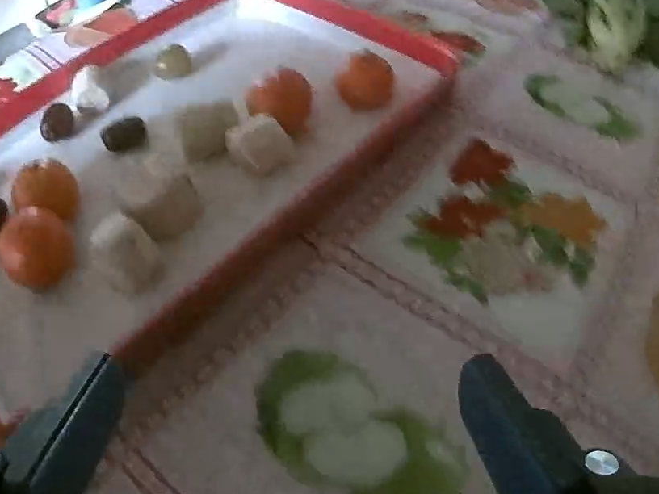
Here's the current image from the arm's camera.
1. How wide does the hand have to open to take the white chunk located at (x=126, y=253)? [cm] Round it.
3cm
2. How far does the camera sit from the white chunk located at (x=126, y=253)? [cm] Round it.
20cm
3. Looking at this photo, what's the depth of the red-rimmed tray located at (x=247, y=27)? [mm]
348mm
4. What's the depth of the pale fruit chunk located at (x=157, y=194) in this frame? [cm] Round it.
21cm
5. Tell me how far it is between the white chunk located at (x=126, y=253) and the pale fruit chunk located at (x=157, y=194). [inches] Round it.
1in
